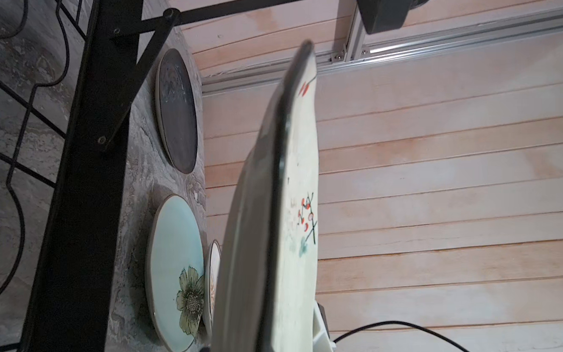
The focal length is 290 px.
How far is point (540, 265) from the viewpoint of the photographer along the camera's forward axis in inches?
25.56

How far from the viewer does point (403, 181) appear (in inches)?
27.51

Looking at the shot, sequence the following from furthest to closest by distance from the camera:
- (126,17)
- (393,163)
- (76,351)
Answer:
(393,163) > (126,17) > (76,351)

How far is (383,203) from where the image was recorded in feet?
2.25

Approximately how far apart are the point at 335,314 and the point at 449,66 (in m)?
0.61

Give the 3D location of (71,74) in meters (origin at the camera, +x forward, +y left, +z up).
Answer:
(0.228, 0.182, 0.083)

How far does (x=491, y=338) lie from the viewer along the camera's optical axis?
609mm

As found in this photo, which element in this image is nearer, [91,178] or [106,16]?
[91,178]

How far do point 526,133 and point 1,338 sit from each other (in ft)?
3.02

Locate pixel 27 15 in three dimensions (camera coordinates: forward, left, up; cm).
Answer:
(18.9, 18.5, 11.0)

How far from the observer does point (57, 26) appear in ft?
0.72

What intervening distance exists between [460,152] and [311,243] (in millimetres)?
695

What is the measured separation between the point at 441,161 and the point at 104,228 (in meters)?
0.72

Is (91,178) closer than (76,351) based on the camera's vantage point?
No

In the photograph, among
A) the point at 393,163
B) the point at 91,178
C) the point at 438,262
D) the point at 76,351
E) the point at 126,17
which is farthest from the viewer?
the point at 393,163

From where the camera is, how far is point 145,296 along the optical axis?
0.30 metres

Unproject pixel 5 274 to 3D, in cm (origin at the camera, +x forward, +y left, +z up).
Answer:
(14.4, 16.6, -5.5)

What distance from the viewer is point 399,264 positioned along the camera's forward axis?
64.8 cm

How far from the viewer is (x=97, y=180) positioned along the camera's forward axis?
0.560ft

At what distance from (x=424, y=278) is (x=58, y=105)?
2.256ft

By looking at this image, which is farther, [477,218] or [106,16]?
[477,218]

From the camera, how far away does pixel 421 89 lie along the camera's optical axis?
761 mm

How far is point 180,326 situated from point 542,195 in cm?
76.0
